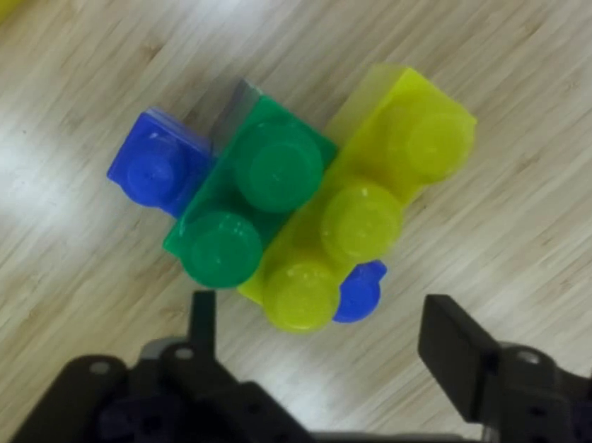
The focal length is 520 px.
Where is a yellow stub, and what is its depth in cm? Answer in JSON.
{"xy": [402, 129], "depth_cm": 15.3}
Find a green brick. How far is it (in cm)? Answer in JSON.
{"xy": [263, 181], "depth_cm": 15.3}
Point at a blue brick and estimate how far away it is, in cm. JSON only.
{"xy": [160, 170], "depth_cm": 18.9}
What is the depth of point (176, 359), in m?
0.118
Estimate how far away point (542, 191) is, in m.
0.295
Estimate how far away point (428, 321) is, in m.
0.162
